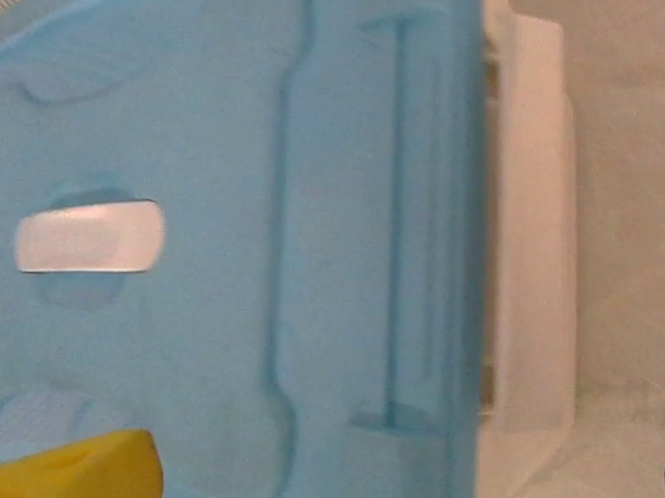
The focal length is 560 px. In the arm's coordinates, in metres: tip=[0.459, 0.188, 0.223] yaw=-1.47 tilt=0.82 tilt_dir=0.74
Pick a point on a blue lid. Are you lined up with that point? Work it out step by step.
Blue lid: pixel (212, 188)
Spot straight below the gripper: (504, 428)
Gap right in the picture: about -0.090 m
Gap up in the picture: about 0.066 m
Picture right, in the arm's axes = (cos(yaw), sin(yaw)) = (cos(-1.47), sin(-1.47)) = (0.101, -0.995)
Picture up, in the arm's axes = (-sin(yaw), cos(yaw)) = (0.995, 0.101)
Move = gap right * picture right + gap up * picture up = -0.090 * (0.101, -0.995) + 0.066 * (0.995, 0.101) = (0.057, 0.096) m
Goal = tip + move = (0.459, 0.188) + (0.057, 0.096) = (0.516, 0.284) m
Distance to move = sqrt(0.057^2 + 0.096^2) = 0.112 m
Lined up (within 0.02 m)? 0.112 >= 0.02, so no
